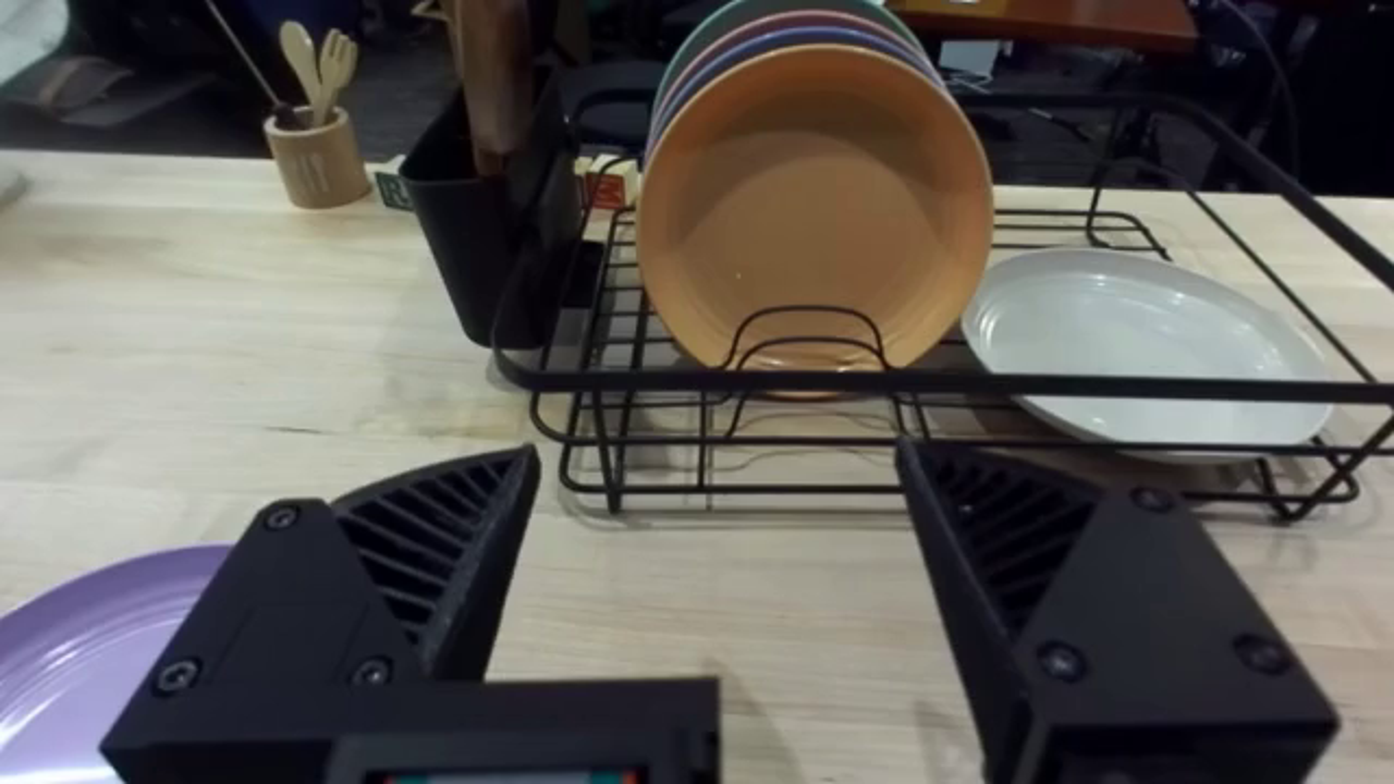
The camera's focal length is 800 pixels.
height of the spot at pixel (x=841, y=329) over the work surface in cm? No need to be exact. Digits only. 4
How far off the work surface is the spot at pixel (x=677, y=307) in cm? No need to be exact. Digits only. 5
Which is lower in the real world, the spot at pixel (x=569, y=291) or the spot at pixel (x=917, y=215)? spot at pixel (x=569, y=291)
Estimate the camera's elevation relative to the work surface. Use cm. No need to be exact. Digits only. 29
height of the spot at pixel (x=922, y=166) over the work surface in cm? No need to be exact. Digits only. 12
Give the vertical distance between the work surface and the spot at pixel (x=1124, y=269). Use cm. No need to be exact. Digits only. 4
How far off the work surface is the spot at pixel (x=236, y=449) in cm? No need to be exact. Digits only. 0
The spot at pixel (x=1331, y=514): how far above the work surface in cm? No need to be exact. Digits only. 0
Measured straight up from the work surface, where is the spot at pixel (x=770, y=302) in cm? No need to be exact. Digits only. 5
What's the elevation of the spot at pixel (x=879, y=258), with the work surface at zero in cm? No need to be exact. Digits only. 7
